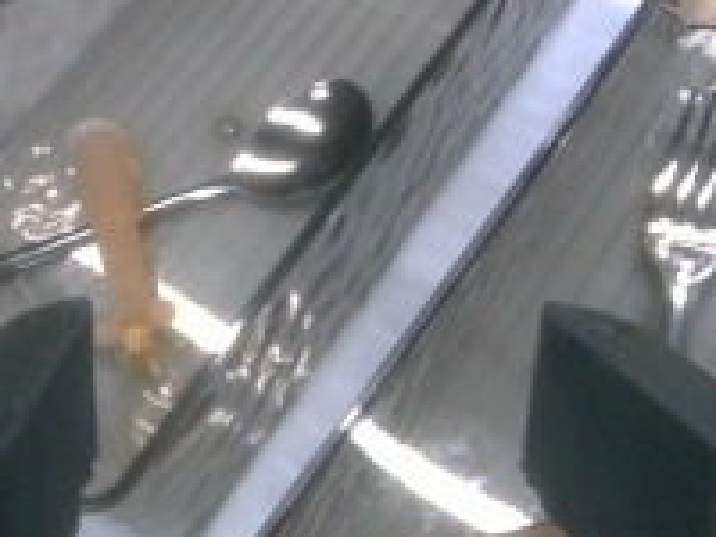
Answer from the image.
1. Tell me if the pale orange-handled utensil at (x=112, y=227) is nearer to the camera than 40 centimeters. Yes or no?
yes
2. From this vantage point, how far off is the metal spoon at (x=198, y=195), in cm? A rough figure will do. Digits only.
26
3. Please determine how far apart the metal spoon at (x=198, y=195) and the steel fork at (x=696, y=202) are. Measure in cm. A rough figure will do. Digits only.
16
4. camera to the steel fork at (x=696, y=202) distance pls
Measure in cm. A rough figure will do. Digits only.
26
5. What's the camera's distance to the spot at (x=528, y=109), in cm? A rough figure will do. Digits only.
28
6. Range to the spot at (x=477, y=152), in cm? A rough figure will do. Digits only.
27
